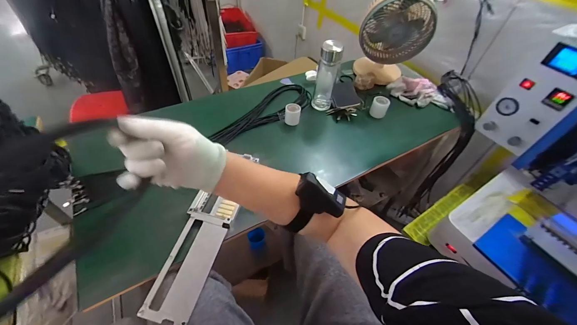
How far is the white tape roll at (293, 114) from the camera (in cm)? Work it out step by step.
Edges: (292, 103), (292, 126)
Actual size ≈ 7.3 cm
Apparent size = 126 − 103 = 23 px
Focal length ≈ 250 px
Depth = focal length × actual size / apparent size = 250 × 7.3 / 23 = 79.3 cm
